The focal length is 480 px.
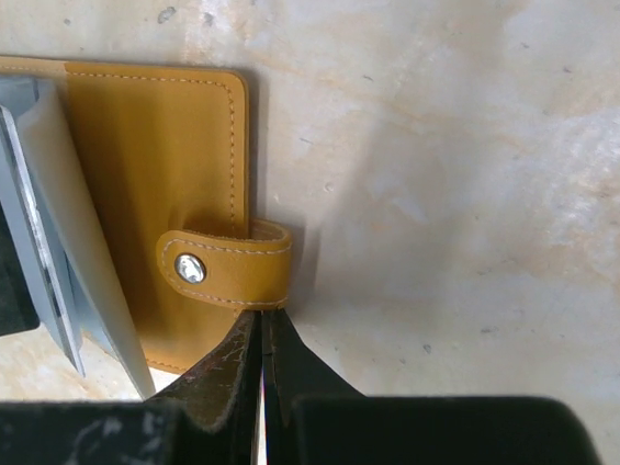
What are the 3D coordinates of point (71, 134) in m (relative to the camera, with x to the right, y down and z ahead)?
(-0.077, -0.032, 0.148)

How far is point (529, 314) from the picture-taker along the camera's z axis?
126 mm

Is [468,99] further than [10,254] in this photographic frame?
No

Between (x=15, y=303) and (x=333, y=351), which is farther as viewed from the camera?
(x=15, y=303)

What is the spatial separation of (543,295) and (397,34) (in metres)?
0.07

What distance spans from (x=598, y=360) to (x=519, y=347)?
0.02 metres

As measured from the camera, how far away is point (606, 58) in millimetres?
102

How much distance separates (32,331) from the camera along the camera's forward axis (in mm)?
198

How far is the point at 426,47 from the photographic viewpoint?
111 mm

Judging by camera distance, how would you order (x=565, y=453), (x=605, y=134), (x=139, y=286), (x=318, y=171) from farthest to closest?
1. (x=139, y=286)
2. (x=318, y=171)
3. (x=605, y=134)
4. (x=565, y=453)

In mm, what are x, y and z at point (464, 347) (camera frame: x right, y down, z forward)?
(43, 32, 135)

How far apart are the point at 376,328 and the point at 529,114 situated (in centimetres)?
7.0

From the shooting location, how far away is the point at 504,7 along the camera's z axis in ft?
0.34

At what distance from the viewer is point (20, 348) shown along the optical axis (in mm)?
205

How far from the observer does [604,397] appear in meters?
0.13

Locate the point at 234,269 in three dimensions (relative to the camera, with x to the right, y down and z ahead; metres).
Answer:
(-0.021, 0.010, 0.131)

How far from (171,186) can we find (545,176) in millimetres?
100

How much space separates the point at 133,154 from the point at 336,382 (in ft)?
0.32

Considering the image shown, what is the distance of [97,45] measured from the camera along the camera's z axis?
137 mm

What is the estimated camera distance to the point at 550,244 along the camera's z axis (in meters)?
0.12

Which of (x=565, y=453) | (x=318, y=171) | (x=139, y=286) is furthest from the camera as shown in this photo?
(x=139, y=286)

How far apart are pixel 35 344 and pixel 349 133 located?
0.557ft

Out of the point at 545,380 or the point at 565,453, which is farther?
the point at 545,380
